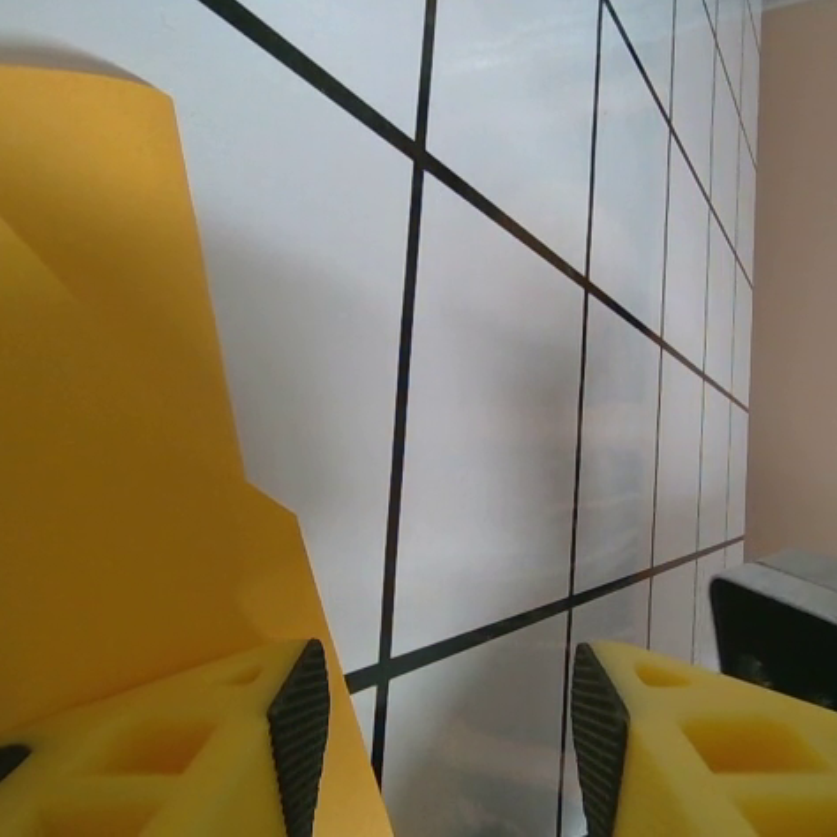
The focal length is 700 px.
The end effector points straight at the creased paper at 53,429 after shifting 41 mm left and 39 mm up.
